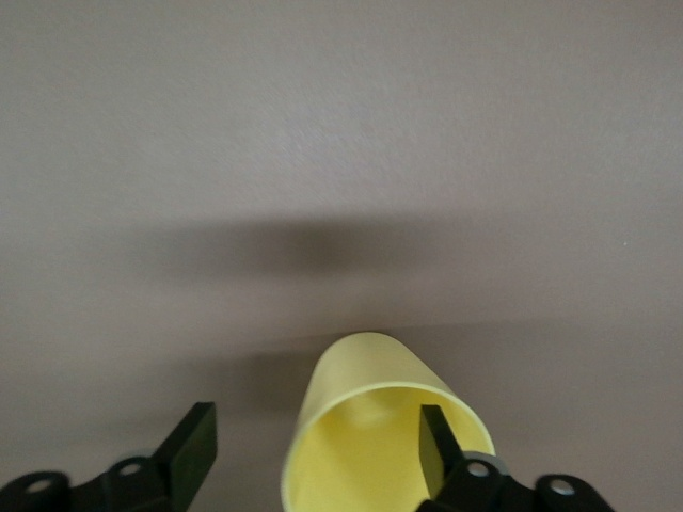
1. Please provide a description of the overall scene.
A plain yellow cup lies near the bottom of the view against a smooth, greyish surface, with its open end facing the camera. Two black gripper jaws extend from the bottom edge, and the right one overlaps the cup's opening. Soft, dark shadows fall across the otherwise bare surface.
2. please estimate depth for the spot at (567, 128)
Roughly 0.215 meters.
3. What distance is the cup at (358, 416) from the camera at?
Roughly 0.229 meters.
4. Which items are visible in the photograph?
A yellow cup and two black gripper jaws.
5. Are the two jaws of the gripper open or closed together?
The gripper's jaws are open, with a wide gap between them.
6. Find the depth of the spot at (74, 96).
Roughly 0.196 meters.
